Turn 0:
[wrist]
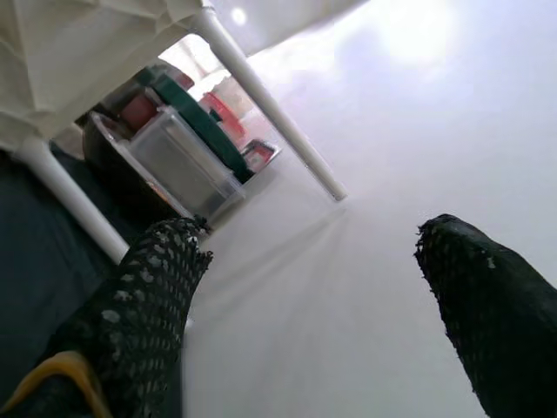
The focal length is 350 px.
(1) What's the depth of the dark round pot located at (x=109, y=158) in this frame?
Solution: It's roughly 834 mm from the lens.
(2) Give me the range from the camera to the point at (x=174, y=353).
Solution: About 72 mm from the camera.
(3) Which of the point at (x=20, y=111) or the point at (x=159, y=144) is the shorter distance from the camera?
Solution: That's the point at (x=20, y=111).
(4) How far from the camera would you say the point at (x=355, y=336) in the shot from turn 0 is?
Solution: I'd estimate 423 mm.
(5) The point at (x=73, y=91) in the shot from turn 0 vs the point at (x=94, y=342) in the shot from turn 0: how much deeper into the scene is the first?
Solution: Depth difference is 428 mm.
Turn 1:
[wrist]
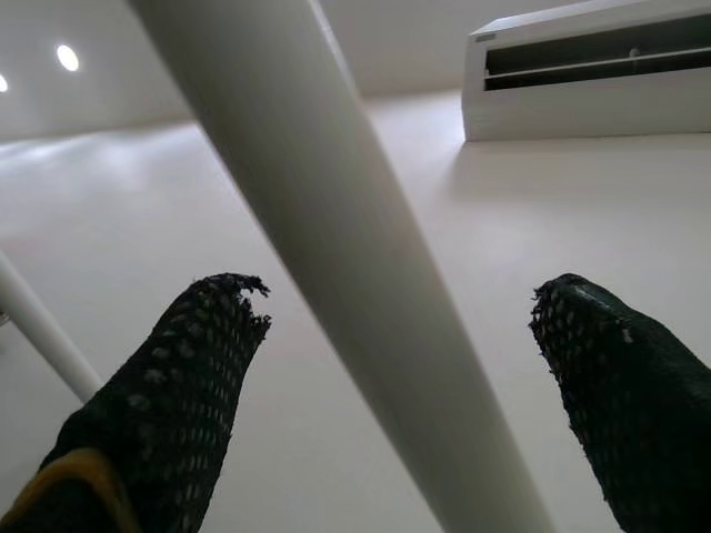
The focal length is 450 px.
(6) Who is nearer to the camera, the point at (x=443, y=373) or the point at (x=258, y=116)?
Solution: Looks like the point at (x=258, y=116).
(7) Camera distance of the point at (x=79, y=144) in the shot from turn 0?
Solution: Depth: 891 mm.
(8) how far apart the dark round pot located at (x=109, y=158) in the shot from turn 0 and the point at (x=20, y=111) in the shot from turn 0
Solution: About 390 mm apart.
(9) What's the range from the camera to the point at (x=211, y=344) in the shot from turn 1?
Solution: About 77 mm.
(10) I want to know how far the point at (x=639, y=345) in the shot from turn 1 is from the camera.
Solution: It's 70 mm away.
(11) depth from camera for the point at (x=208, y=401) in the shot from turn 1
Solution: It's roughly 70 mm from the lens.
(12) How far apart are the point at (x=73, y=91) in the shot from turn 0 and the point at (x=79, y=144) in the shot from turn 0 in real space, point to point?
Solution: Best guess: 459 mm.
